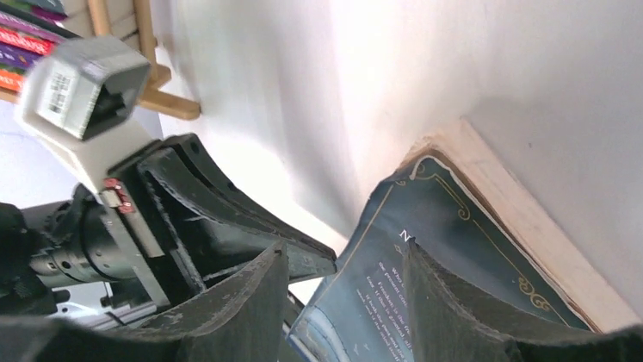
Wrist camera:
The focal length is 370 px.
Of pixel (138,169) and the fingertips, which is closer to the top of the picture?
Pixel (138,169) is closer to the top edge than the fingertips.
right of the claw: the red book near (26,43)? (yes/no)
no
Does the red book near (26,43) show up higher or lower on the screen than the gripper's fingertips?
In the photo, the red book near (26,43) appears higher than the gripper's fingertips.
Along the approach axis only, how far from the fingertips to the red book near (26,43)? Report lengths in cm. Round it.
26 cm along the approach axis.
